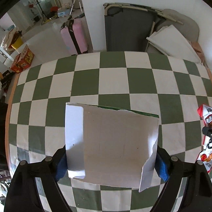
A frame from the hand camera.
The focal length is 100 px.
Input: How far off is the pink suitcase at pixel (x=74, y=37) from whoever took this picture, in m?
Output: I'd estimate 0.886 m.
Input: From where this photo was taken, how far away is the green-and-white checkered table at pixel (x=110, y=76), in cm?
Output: The camera is 25.7 cm from the green-and-white checkered table at pixel (x=110, y=76).
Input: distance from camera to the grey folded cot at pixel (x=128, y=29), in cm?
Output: Estimated at 64.6 cm.
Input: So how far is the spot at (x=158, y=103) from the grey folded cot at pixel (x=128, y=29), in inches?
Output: Around 30.2 in.
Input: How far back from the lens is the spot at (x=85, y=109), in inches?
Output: Somewhere near 3.4 in.
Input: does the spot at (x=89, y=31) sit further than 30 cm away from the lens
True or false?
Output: true
